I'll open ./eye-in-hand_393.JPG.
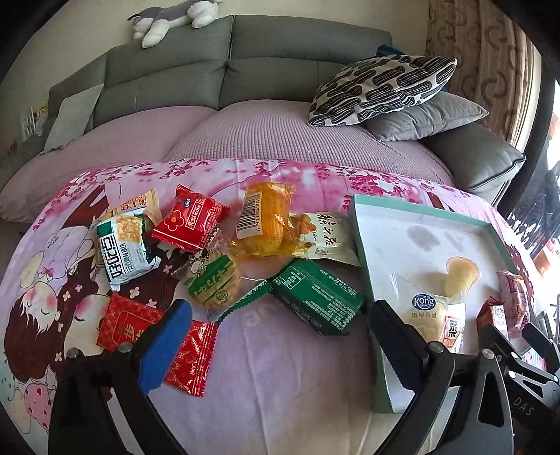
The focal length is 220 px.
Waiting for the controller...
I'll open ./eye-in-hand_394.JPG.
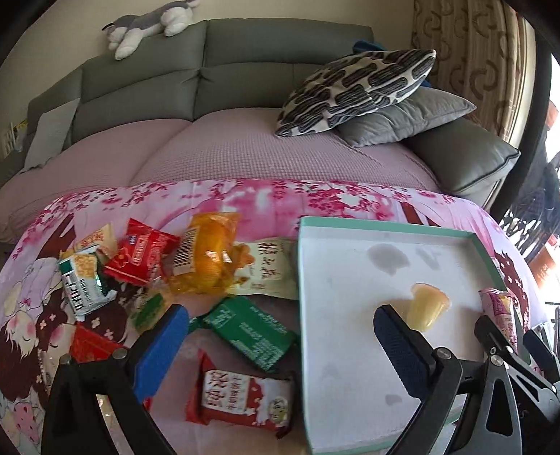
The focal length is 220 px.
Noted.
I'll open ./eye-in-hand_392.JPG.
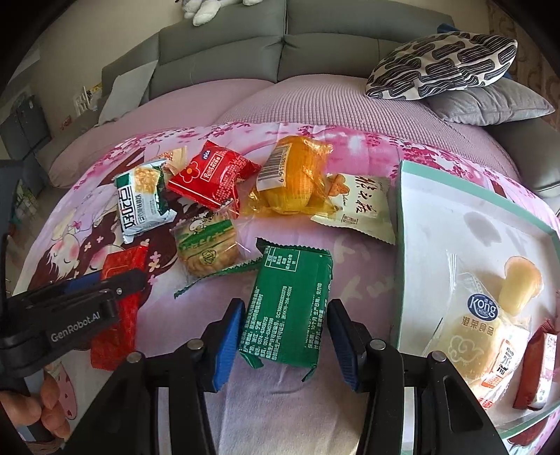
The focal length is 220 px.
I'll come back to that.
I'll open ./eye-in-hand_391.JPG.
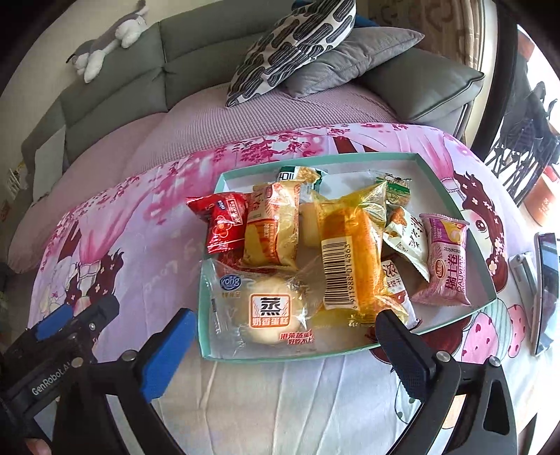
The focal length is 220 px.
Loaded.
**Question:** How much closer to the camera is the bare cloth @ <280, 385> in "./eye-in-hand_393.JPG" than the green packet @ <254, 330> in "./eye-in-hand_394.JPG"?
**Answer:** 2.5 cm

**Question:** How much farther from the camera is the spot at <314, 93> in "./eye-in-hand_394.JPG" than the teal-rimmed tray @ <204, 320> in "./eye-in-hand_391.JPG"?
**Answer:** 27.0 cm

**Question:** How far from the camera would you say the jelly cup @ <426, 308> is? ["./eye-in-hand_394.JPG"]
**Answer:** About 16.3 cm

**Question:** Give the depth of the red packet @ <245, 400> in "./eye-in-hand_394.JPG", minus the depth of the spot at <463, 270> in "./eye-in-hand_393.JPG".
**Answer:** -4.7 cm

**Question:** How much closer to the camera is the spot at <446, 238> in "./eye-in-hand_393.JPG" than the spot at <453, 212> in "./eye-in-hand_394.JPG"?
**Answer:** 8.9 cm

